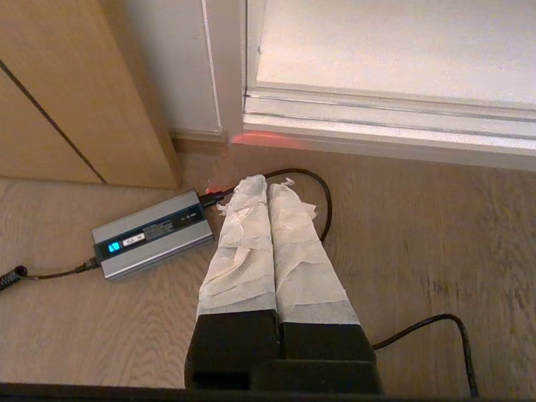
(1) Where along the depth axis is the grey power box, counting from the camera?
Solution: 70.2 centimeters.
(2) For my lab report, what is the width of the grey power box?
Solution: 10.7 centimeters.
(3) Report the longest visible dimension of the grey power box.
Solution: 22.2 centimeters.
